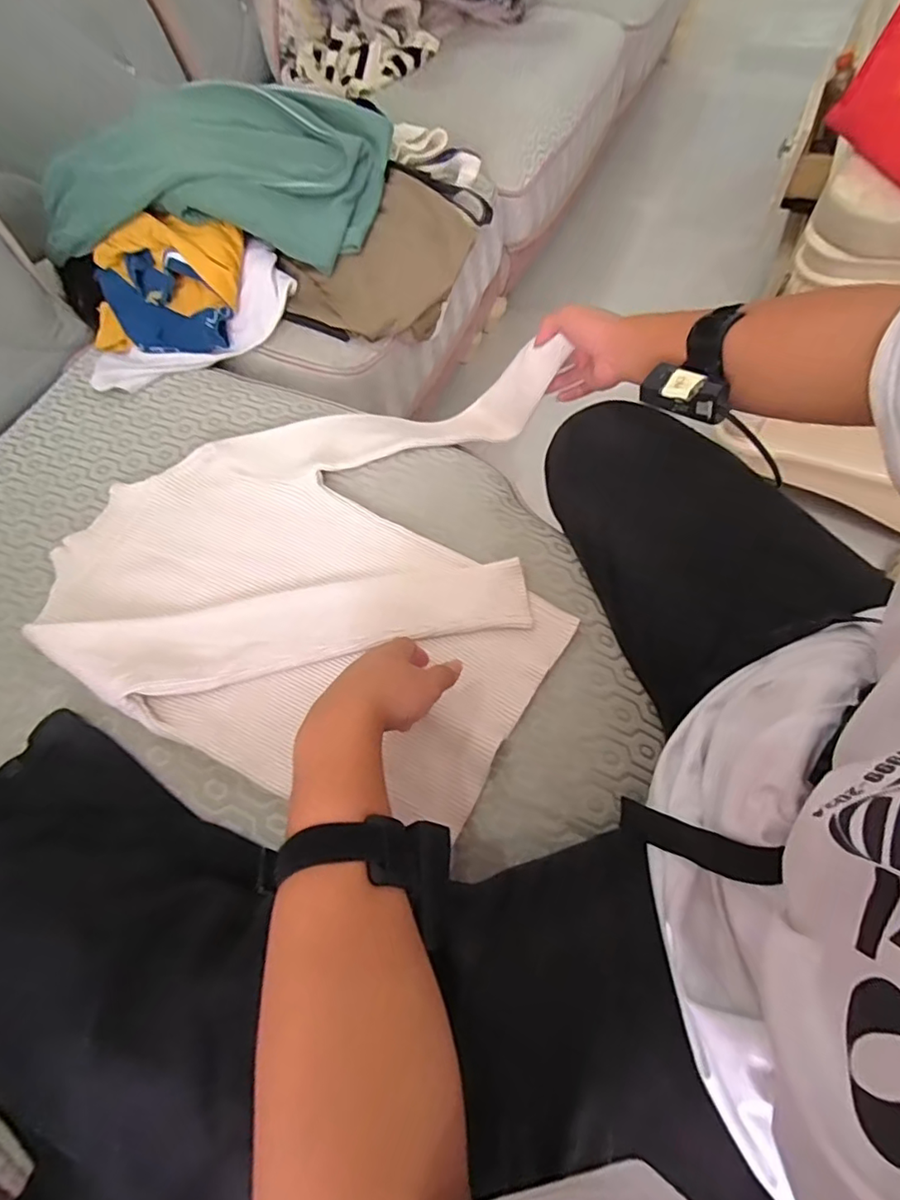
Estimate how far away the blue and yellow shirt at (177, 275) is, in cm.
74.7
